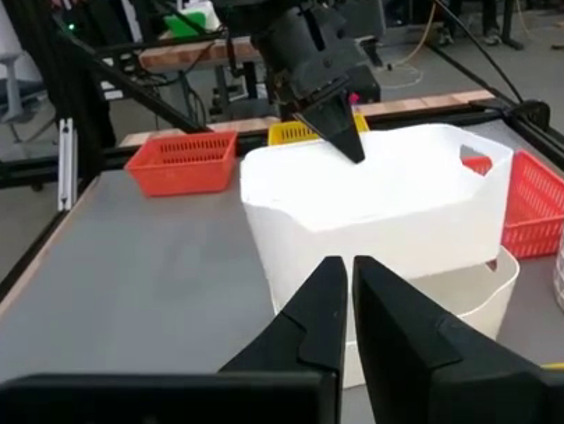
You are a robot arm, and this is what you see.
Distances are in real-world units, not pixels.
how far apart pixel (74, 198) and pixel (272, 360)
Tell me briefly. The distance is about 762 millimetres.
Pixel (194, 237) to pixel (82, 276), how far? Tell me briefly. Around 137 millimetres.
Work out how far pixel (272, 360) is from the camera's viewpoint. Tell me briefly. Around 62 millimetres.
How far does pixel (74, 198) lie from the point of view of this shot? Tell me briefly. Maybe 749 millimetres.
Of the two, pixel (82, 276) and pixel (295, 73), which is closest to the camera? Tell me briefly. It's pixel (295, 73).
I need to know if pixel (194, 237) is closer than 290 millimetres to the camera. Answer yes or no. No.
